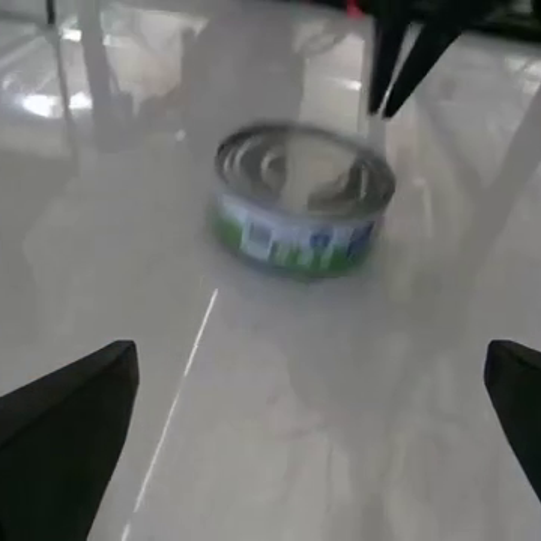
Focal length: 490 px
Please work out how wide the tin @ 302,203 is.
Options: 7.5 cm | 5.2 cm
7.5 cm
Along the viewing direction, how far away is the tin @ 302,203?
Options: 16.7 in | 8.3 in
8.3 in
